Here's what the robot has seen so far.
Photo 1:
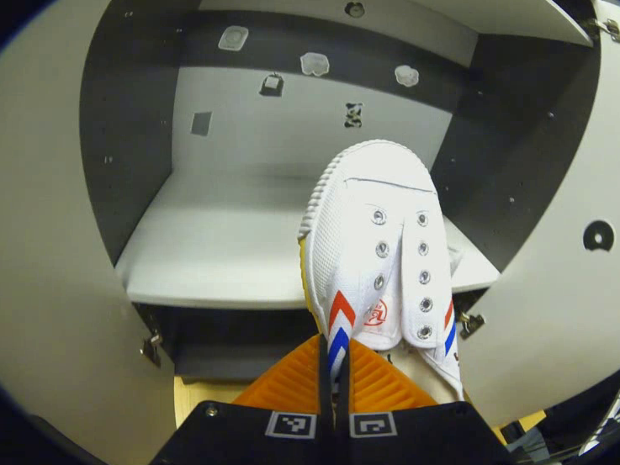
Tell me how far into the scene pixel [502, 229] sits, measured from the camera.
Roughly 31.9 centimetres from the viewpoint.
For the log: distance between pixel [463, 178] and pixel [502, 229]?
About 12.9 centimetres, straight-line.
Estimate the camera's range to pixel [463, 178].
I'd say 39.8 centimetres.
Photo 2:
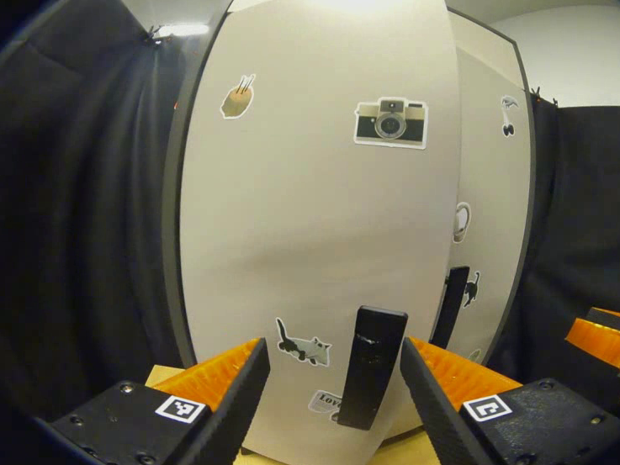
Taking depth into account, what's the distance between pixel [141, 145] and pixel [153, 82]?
approx 25.6 centimetres
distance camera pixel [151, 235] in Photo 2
Roughly 77.3 centimetres from the viewpoint.
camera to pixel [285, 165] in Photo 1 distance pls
42.6 centimetres, roughly.
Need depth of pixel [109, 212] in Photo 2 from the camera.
It's about 65.8 centimetres away.
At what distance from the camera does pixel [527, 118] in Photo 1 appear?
That's 25.5 centimetres.
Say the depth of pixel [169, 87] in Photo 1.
Estimated at 27.1 centimetres.
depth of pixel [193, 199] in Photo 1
Approximately 32.8 centimetres.
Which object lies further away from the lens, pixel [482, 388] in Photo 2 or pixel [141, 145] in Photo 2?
The more distant is pixel [141, 145] in Photo 2.
